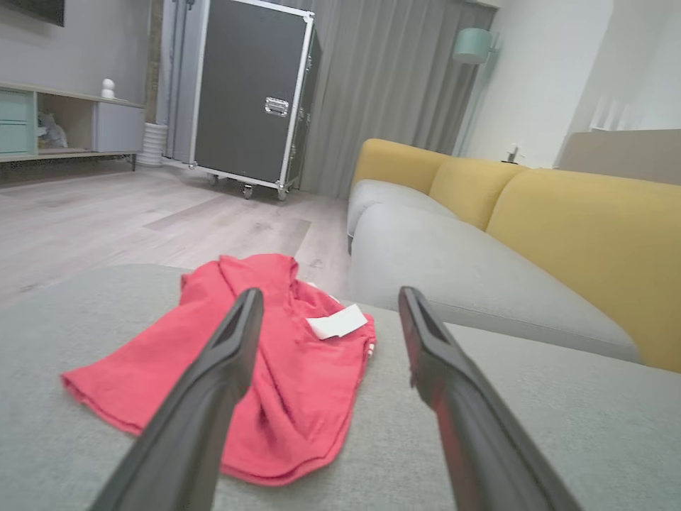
Where along the depth axis is the point at column 505, row 177, counting from the camera? Give it in feet.
5.6 ft.
From the camera, how far is the black wheeled flight case near column 254, row 93? Give it in feet.
8.0 ft.
Give the depth of the point at column 597, row 128 relative to the camera. Give it in feet.
5.6 ft.
